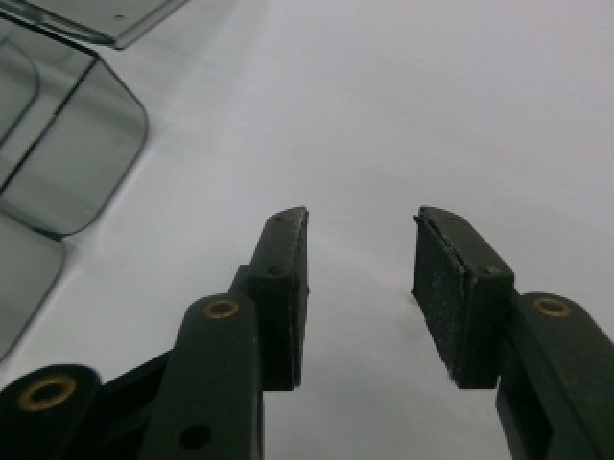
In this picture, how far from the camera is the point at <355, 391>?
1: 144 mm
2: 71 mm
1: 144 mm

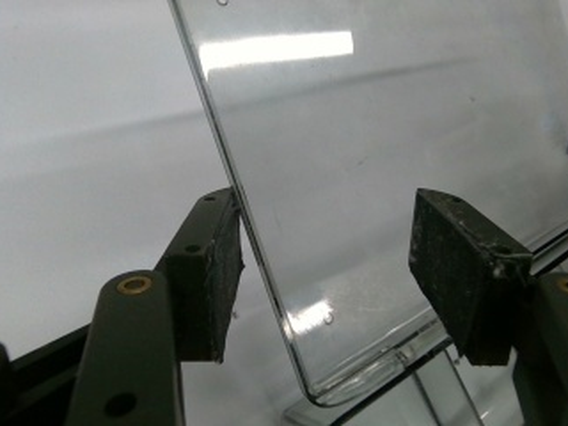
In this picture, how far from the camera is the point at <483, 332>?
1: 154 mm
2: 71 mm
2: 71 mm

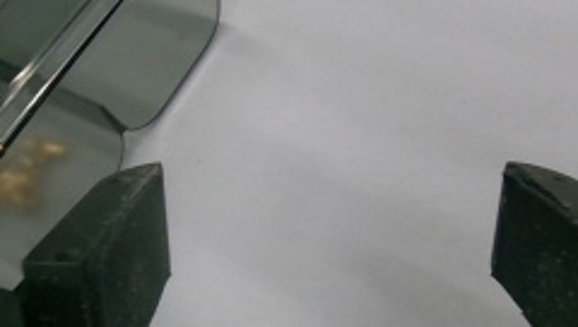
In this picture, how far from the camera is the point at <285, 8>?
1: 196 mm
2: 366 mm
1: 196 mm

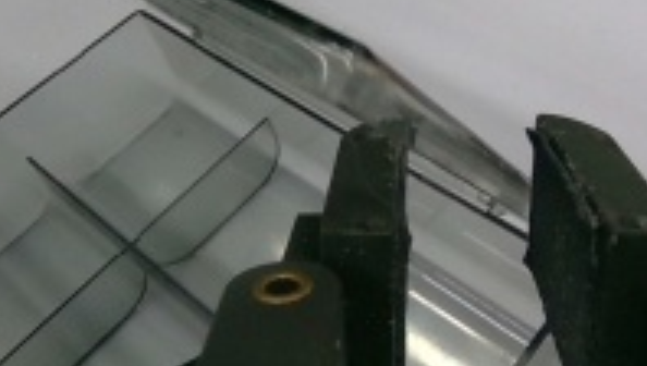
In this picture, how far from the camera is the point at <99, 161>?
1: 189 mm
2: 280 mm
2: 280 mm

